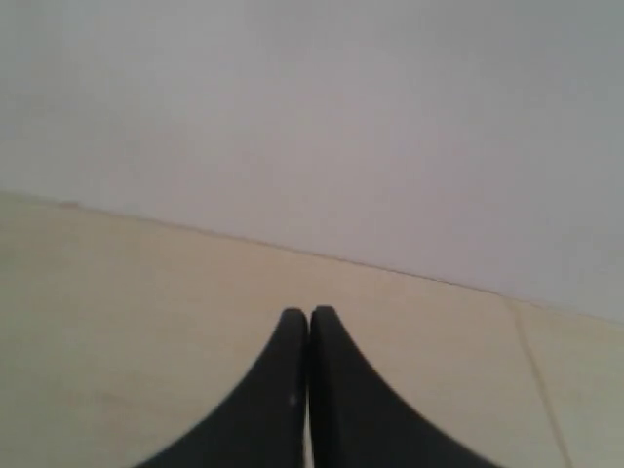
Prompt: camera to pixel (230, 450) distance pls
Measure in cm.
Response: Estimated at 6.1 centimetres.

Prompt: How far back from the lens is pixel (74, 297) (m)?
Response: It's about 0.521 metres away.

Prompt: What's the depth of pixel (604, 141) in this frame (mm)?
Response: The camera is 507 millimetres from pixel (604, 141).

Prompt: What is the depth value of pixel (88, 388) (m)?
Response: 0.455 metres.

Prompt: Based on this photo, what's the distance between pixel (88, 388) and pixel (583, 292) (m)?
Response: I'd say 0.623 metres.

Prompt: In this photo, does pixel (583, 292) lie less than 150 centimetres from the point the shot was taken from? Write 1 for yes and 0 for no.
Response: 1

